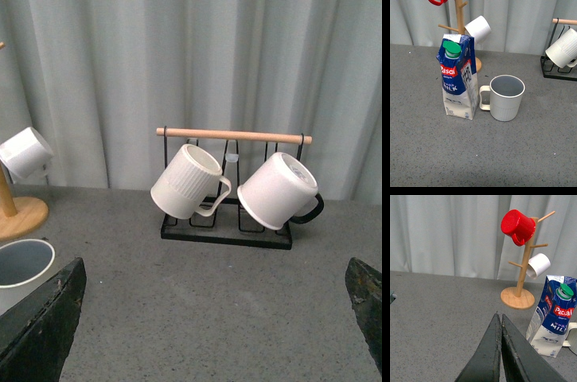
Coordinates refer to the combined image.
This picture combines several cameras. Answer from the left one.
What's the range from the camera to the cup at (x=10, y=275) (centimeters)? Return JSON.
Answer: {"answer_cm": 39.9}
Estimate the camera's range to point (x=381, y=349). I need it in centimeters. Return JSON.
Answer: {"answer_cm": 8.4}
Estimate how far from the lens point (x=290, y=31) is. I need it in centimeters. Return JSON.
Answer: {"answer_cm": 54.2}
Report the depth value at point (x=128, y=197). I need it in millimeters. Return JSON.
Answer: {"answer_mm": 678}
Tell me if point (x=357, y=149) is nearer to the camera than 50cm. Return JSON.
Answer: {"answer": false}
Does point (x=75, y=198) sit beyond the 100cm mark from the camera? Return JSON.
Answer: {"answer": false}
